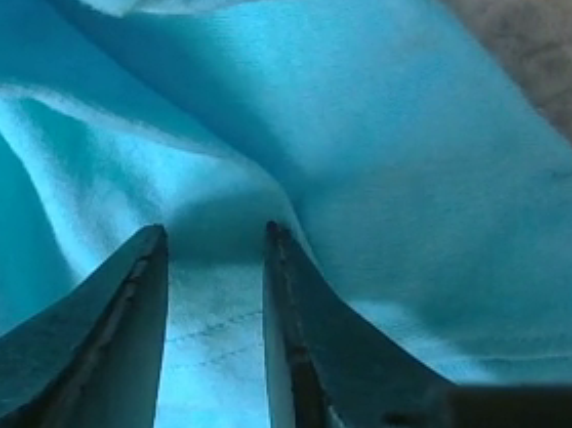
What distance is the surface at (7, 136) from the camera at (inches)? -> 5.9 in
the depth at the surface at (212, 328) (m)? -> 0.161 m
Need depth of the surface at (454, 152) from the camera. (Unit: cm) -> 13.2 cm
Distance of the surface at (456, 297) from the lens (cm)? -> 14.3 cm
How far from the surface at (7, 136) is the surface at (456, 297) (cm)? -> 8.8 cm
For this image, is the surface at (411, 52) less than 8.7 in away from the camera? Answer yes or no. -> yes
